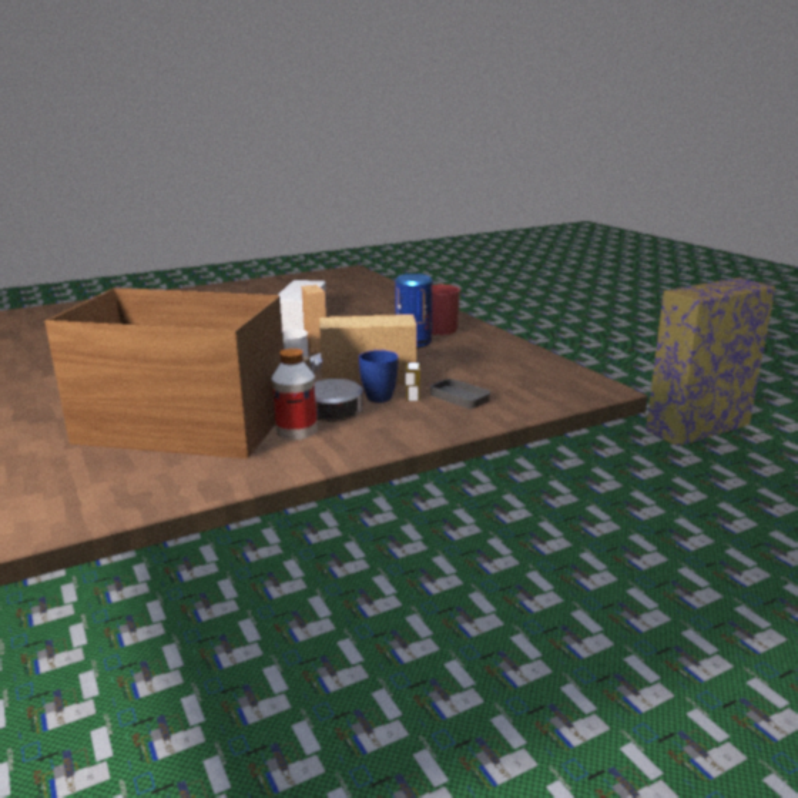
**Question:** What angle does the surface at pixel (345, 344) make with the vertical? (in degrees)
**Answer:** 0 degrees

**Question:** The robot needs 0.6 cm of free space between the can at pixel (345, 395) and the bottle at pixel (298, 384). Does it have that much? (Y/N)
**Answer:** Y

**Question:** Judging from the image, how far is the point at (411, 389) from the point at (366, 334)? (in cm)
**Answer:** 11.3 cm

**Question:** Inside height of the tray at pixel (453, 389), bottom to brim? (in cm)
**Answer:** 1.1 cm

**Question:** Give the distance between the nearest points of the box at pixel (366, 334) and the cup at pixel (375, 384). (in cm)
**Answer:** 2.2 cm

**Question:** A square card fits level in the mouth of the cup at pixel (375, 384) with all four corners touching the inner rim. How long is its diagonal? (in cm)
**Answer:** 5.5 cm

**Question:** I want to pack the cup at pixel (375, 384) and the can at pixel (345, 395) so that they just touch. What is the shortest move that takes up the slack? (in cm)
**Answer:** 1.0 cm

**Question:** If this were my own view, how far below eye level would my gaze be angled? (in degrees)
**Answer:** 23 degrees

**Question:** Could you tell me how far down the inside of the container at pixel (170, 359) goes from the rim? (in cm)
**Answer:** 17.0 cm

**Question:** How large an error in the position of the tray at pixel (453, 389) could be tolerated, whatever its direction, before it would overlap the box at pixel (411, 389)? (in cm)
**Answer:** 1.7 cm

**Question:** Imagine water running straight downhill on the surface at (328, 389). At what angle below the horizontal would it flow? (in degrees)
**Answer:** 0 degrees

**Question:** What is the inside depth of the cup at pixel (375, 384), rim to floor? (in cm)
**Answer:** 6.4 cm

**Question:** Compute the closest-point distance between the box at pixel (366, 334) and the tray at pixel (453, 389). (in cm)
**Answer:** 4.1 cm

